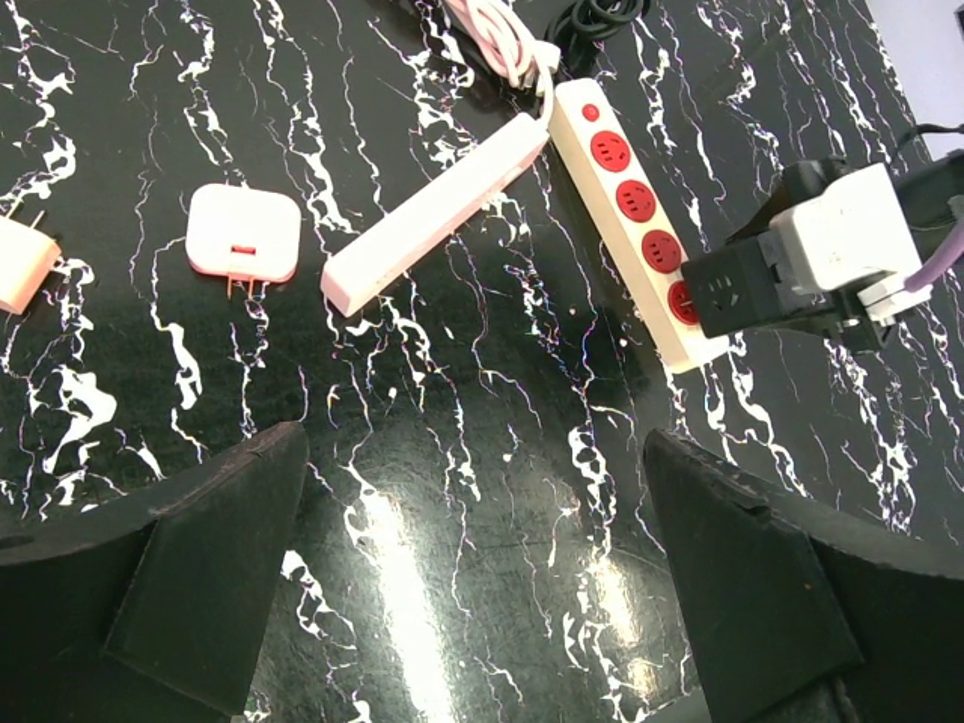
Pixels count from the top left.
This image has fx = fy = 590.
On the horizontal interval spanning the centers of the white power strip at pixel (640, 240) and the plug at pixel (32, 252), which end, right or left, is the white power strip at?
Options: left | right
right
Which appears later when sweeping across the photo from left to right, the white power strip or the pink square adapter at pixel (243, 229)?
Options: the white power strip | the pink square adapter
the white power strip
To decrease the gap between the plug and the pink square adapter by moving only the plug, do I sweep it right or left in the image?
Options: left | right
right
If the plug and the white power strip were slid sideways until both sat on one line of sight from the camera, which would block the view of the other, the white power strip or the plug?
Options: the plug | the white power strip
the plug
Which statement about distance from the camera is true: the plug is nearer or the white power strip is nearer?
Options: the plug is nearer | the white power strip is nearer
the plug is nearer
